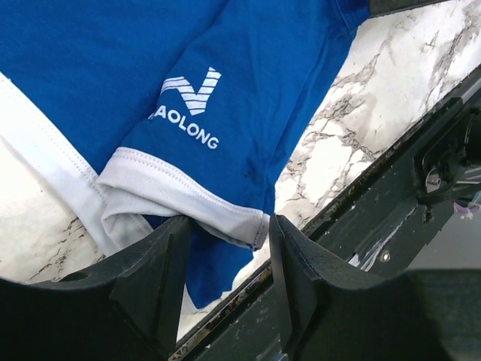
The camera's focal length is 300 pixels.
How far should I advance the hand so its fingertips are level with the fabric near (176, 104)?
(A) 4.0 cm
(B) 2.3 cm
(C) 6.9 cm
A
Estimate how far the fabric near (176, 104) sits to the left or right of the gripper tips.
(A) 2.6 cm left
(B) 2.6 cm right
A
